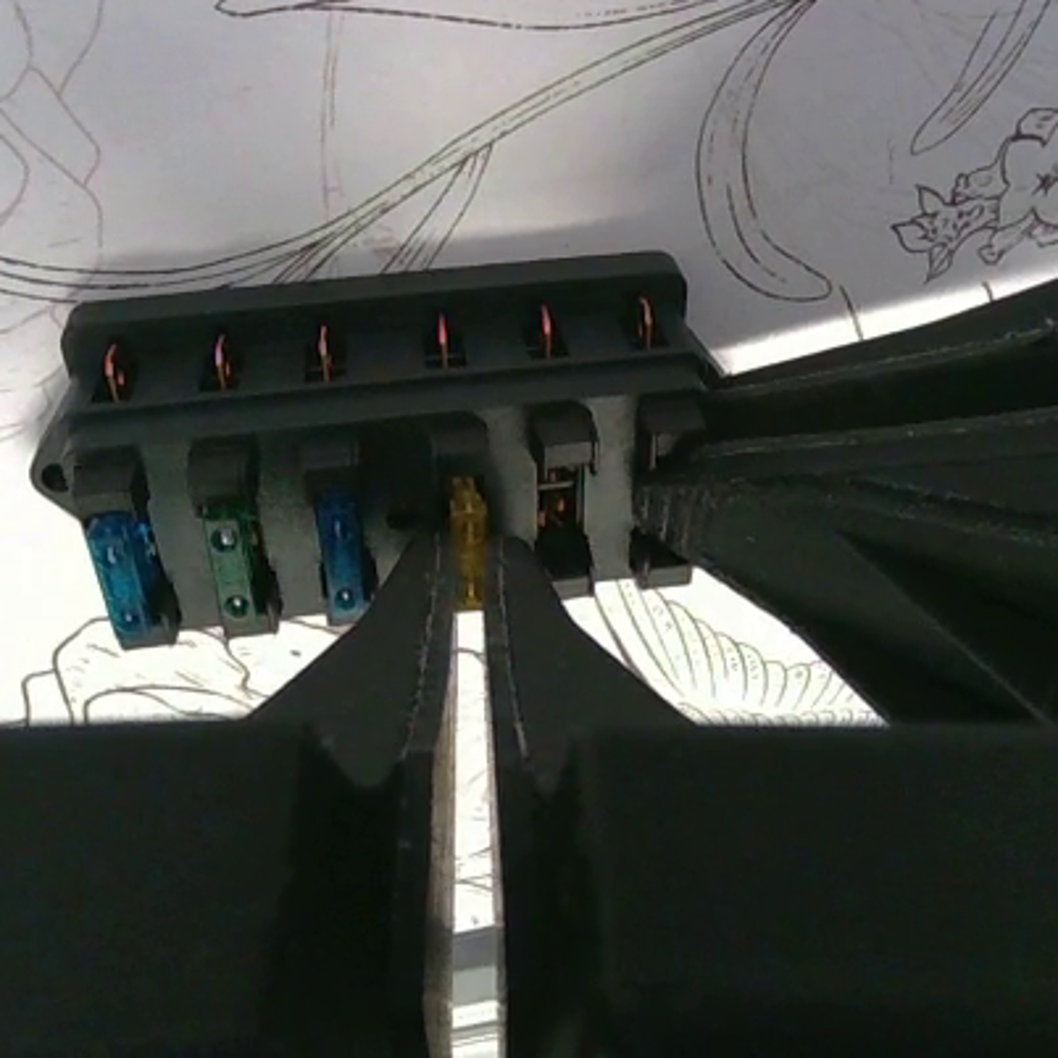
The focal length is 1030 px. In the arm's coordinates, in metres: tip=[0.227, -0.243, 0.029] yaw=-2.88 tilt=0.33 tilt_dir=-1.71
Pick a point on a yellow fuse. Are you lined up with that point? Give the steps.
Yellow fuse: at (469, 517)
Spot straight below the gripper: (442, 554)
Offset right in the picture ≈ 0.003 m
Offset up in the picture ≈ 0.008 m
Picture right, in the arm's axes = (cos(yaw), sin(yaw)) = (cos(-2.88), sin(-2.88)) = (-0.966, -0.259)
Picture up, in the arm's axes = (-sin(yaw), cos(yaw)) = (0.259, -0.966)
Move = offset right × picture right + offset up × picture up = 0.003 × (-0.966, -0.259) + 0.008 × (0.259, -0.966) = (-0.001, -0.009) m
Goal = tip + move = (0.227, -0.243) + (-0.001, -0.009) = (0.226, -0.252) m
Distance to move = √((-0.001)² + (-0.009)²) = 0.009 m
Lined up (within 0.02 m)? 0.009 < 0.02, so yes
